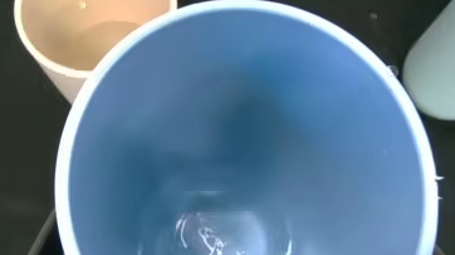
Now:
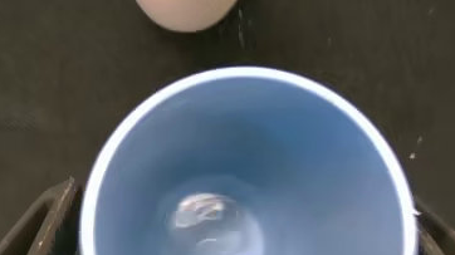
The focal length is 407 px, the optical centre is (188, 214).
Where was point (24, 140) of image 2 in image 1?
[17, 225]
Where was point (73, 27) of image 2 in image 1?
[49, 141]
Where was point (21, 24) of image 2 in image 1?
[13, 142]
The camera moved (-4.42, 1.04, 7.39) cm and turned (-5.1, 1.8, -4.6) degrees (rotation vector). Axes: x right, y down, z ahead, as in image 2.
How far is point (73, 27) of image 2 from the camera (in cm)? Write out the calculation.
In image 1: (49, 141)
Lens distortion: small
With the camera's turn undone = (49, 141) rotated by (5.1, -1.8, 4.6) degrees = (39, 90)
Disparity in y = 90 − 27 = 63 px
Pixels from centre = 90 − 214 = -124 px
Depth = (focal length × move down − pixels from centre × move ahead) ÷ disparity = (407 × 1.04 − (-124) × 7.39) ÷ 63 = (423.28 − (-916.36)) ÷ 63 = 1339.64 ÷ 63 = 21.3 cm
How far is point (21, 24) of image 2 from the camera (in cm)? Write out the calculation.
In image 1: (13, 142)
Lens distortion: small
With the camera's turn undone = (13, 142) rotated by (5.1, -1.8, 4.6) degrees = (2, 88)
Disparity in y = 88 − 24 = 64 px
Pixels from centre = 88 − 214 = -126 px
Depth = (focal length × move down − pixels from centre × move ahead) ÷ disparity = (407 × 1.04 − (-126) × 7.39) ÷ 64 = (423.28 − (-931.14)) ÷ 64 = 1354.42 ÷ 64 = 21.2 cm
